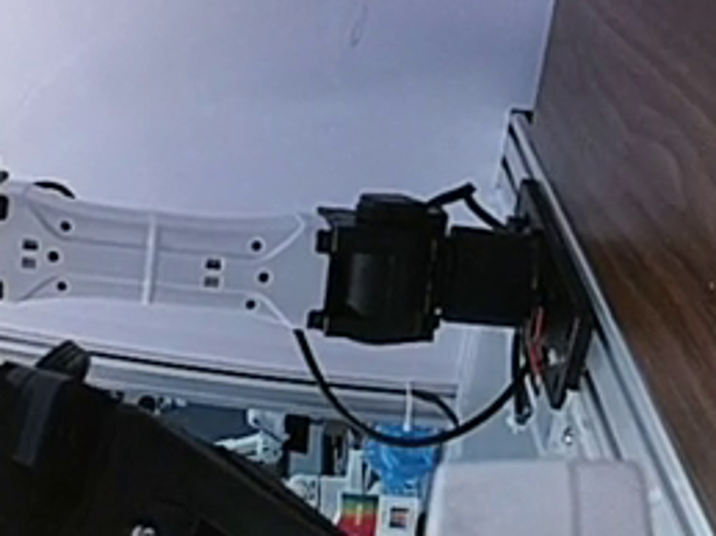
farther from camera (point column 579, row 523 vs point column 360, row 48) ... point column 360, row 48
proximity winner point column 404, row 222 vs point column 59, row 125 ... point column 404, row 222
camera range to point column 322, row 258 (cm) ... 54.7
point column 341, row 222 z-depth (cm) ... 55.2
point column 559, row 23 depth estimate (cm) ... 64.9
